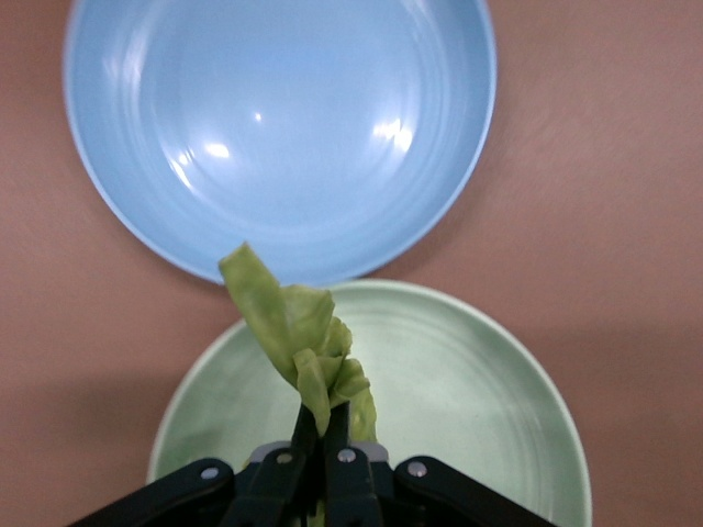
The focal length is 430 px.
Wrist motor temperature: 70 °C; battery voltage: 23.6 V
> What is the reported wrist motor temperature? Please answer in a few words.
70 °C.
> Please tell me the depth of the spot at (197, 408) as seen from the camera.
Around 193 mm
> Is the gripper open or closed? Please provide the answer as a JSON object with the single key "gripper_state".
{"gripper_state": "closed"}
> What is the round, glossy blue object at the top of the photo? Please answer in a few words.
A blue plate.
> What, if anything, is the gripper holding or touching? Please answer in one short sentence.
The gripper is holding a piece of leafy green material that resembles lettuce or cabbage.
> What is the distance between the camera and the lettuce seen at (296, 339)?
Around 140 mm
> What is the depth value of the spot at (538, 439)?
Around 191 mm
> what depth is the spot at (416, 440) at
Around 199 mm
